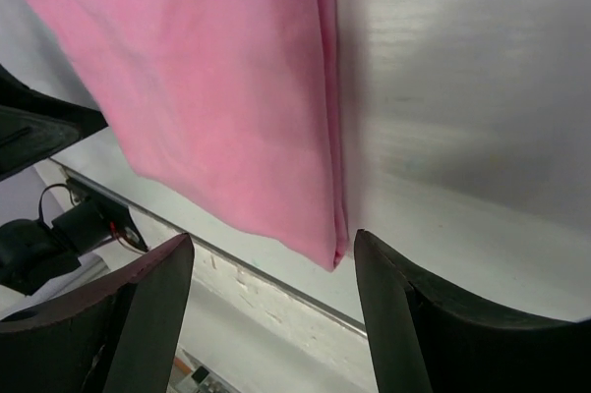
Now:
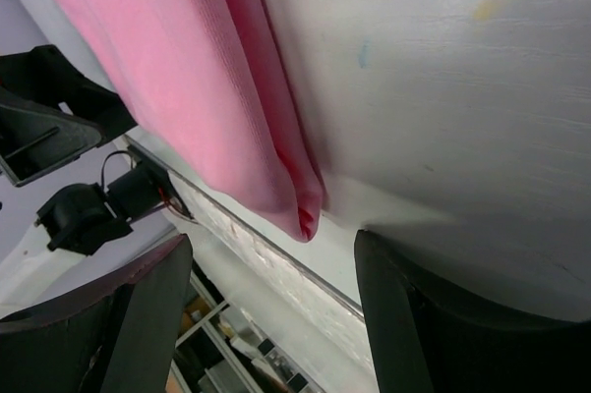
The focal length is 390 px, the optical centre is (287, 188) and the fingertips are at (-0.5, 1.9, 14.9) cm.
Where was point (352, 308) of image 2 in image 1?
[342, 322]
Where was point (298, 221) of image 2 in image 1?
[333, 258]
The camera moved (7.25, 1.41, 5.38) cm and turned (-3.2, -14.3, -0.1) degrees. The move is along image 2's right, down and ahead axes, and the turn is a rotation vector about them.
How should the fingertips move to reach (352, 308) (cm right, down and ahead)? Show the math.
In image 1: (342, 322)
Lens distortion: small
Without the rotation = (342, 322) rotated by (3.2, 14.3, 0.1) degrees = (445, 307)
Disparity in x = 445 - 352 = 93 px
Pixels from centre = 445 - 287 = 158 px
Depth = (focal length * move right - pixels from centre * move ahead) / disparity = (390 * 7.25 - 158 * 5.38) / 93 = (2827.5 - 850.04) / 93 = 1977.46 / 93 = 21.3 cm
Right of the camera = (x - centre x) * depth / focal length = (352 - 287) * 21.3 / 390 = 3.5 cm
Down from the camera = (y - centre y) * depth / focal length = (308 - 188) * 21.3 / 390 = 6.6 cm
Offset = (right, down, depth) - fingertips = (3.5, 6.6, 21.3) - (-0.5, 1.9, 14.9) = (4.0, 4.7, 6.4) cm
Between the fingers? no
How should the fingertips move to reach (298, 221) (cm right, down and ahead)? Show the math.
In image 1: (333, 258)
Lens distortion: small
Without the rotation = (333, 258) rotated by (3.2, 14.3, 0.1) degrees = (436, 239)
Disparity in x = 436 - 298 = 138 px
Pixels from centre = 436 - 287 = 149 px
Depth = (focal length * move right - pixels from centre * move ahead) / disparity = (390 * 7.25 - 149 * 5.38) / 138 = (2827.5 - 801.62) / 138 = 2025.88 / 138 = 14.7 cm
Right of the camera = (x - centre x) * depth / focal length = (298 - 287) * 14.7 / 390 = 0.4 cm
Down from the camera = (y - centre y) * depth / focal length = (221 - 188) * 14.7 / 390 = 1.2 cm
Offset = (right, down, depth) - fingertips = (0.4, 1.2, 14.7) - (-0.5, 1.9, 14.9) = (0.9, -0.7, -0.2) cm
Between the fingers? yes
